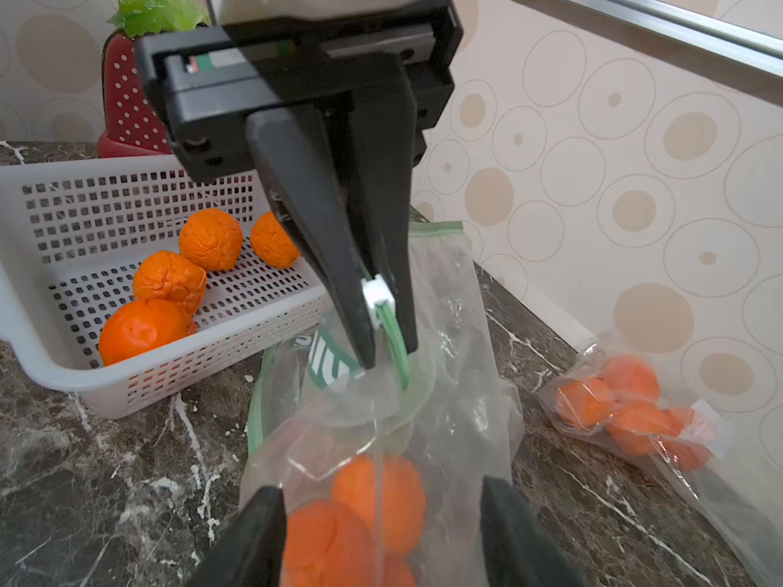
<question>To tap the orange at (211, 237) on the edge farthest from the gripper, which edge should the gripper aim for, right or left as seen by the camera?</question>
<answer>Left.</answer>
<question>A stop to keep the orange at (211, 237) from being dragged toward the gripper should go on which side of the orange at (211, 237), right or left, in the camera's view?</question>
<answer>Right.</answer>
